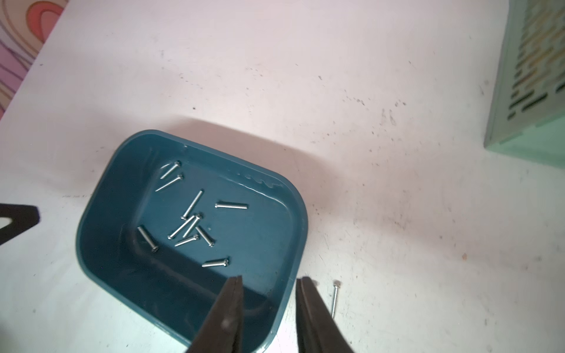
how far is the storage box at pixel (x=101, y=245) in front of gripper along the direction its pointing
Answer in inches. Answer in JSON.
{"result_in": 4.6}

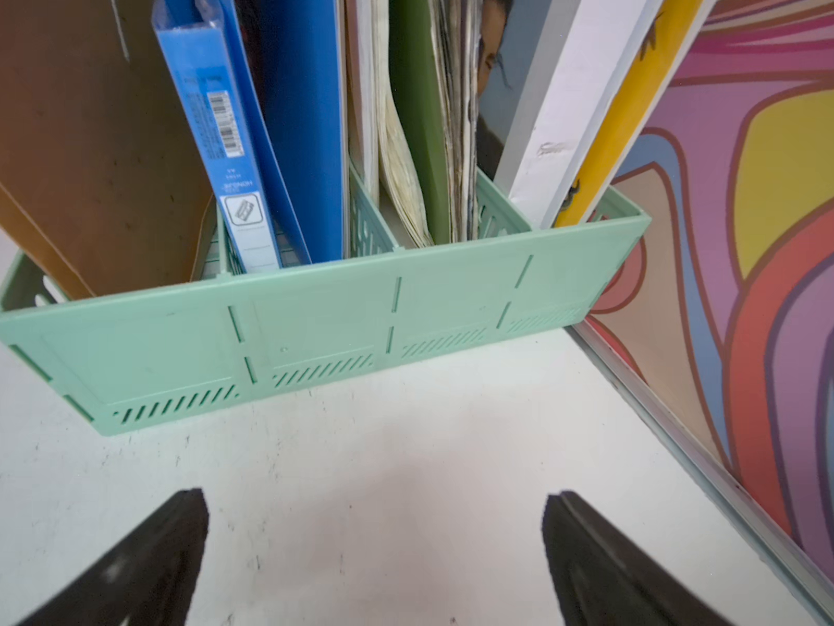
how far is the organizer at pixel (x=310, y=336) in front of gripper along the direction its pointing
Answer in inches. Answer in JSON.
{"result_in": 3.9}

